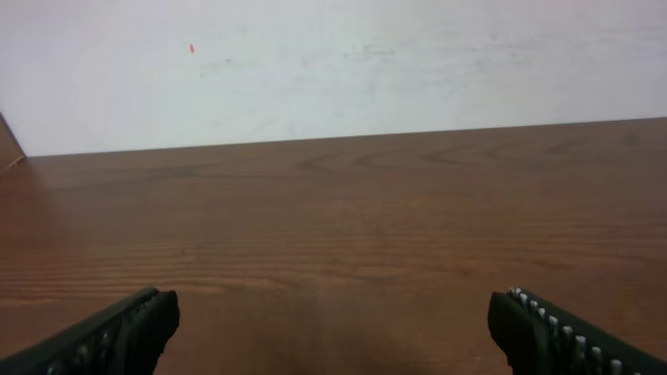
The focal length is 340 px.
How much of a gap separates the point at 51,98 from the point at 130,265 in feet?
1.331

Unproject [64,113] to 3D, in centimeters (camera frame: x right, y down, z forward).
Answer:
(-46.9, -13.0, 57.7)

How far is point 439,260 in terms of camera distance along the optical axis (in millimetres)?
341

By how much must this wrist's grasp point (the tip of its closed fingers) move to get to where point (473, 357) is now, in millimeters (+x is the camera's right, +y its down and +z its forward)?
(105, 94, 159)

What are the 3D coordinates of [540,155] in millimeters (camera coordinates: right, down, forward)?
(318, -50, 524)

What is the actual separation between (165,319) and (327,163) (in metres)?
0.455

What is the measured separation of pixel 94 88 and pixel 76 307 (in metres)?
0.405

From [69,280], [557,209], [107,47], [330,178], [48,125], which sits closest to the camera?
[69,280]

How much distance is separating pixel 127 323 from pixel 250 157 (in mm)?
510

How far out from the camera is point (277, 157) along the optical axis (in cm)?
56.1

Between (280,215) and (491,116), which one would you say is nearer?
(280,215)

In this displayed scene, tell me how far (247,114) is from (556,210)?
1.587 ft

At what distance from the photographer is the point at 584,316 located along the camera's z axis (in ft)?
0.914

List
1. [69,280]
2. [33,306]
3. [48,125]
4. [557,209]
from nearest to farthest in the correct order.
[33,306]
[69,280]
[557,209]
[48,125]

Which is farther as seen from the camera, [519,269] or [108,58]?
[108,58]

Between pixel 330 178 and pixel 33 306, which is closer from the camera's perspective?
pixel 33 306

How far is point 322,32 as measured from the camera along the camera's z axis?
0.531 meters

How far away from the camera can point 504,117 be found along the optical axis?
0.610 meters

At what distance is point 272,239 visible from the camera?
383 millimetres

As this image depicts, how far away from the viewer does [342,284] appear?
1.052ft

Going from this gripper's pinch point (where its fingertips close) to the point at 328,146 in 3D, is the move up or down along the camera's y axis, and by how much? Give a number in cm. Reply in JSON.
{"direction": "up", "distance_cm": 10.6}

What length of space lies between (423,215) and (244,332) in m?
0.238

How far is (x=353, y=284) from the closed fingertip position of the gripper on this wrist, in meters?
0.233

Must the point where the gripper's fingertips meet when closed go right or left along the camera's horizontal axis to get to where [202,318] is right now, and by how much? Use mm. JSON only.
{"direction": "left", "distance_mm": 116}

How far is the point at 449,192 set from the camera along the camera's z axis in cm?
44.8

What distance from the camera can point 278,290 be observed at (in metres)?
0.320

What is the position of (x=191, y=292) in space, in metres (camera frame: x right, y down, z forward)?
(-0.139, 0.100, 0.322)
